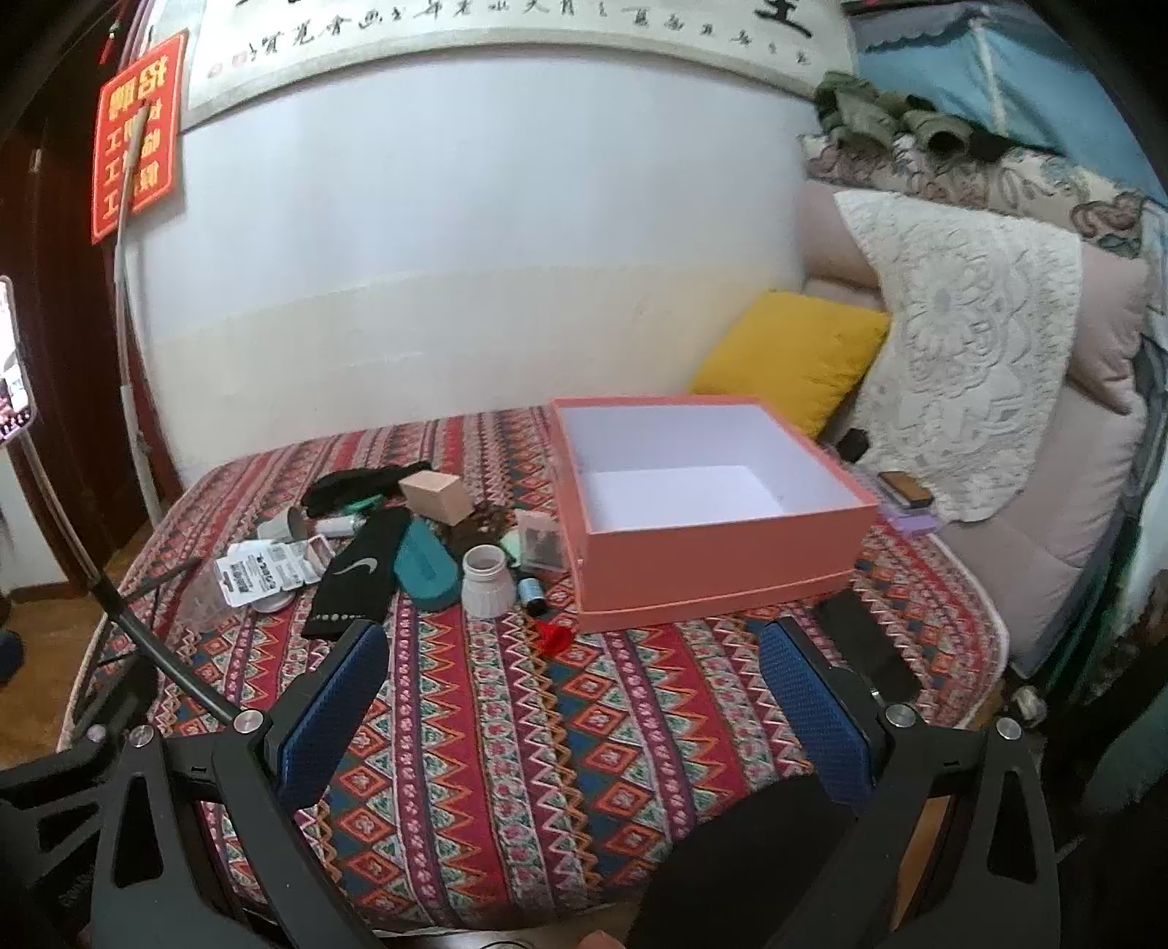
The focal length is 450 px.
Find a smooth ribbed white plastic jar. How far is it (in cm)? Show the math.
Position in the image: (485, 581)
Edge pixels: (489, 545), (489, 620)
Apparent size = 620 - 545 = 75 px
Physical size ≈ 7.9 cm
Distance = focal length · physical size / apparent size = 450 · 7.9 / 75 = 47.4 cm
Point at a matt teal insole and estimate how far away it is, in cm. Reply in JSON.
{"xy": [426, 570], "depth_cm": 47.2}
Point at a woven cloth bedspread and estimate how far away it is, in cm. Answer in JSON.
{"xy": [598, 737], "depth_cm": 33.9}
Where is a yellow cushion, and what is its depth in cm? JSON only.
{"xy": [791, 358], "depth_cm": 79.9}
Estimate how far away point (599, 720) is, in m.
0.354
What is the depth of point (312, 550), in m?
0.514
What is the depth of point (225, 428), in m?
0.816
